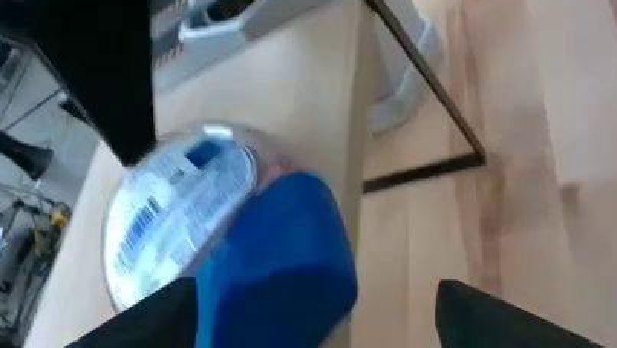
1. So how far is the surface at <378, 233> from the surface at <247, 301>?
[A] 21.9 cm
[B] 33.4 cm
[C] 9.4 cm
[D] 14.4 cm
[A]
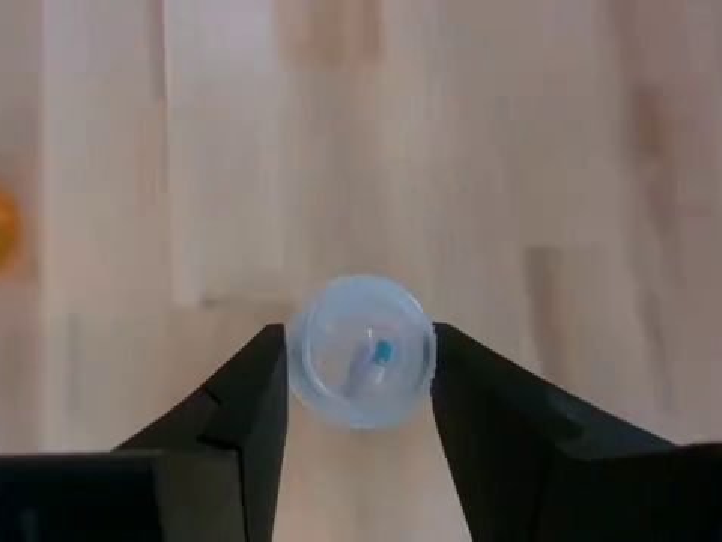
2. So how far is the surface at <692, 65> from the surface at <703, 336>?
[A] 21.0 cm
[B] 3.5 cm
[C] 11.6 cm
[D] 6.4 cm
[C]
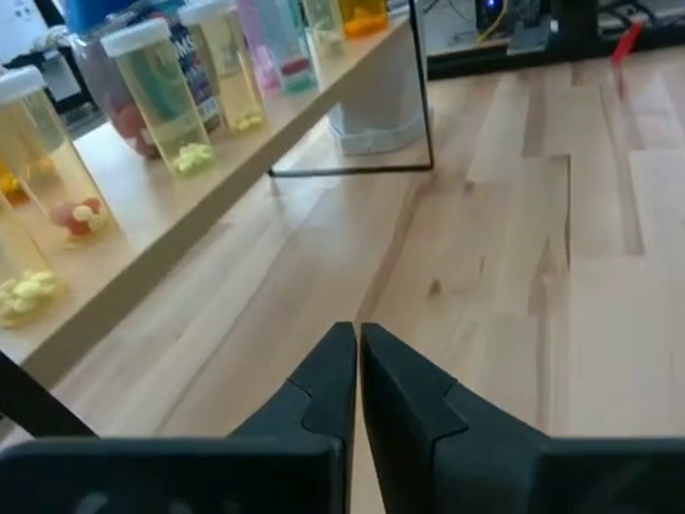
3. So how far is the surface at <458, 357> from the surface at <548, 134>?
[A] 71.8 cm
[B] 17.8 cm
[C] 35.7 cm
[C]
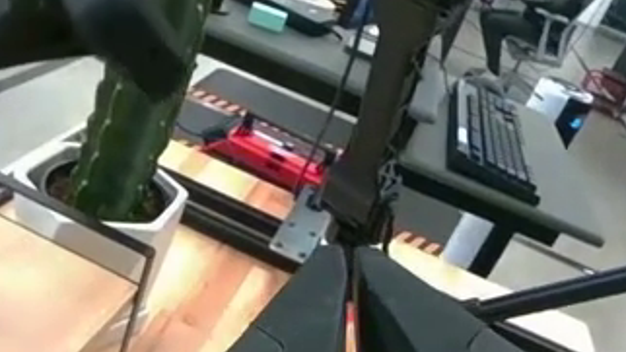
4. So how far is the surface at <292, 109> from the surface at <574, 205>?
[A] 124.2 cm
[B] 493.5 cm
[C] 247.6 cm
[A]
